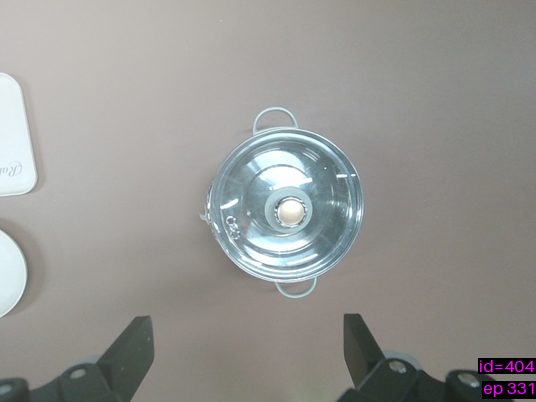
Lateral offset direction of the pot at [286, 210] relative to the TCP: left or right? Right for the pot at [286, 210].
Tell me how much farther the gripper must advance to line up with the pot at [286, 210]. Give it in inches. Still 11.5 inches.
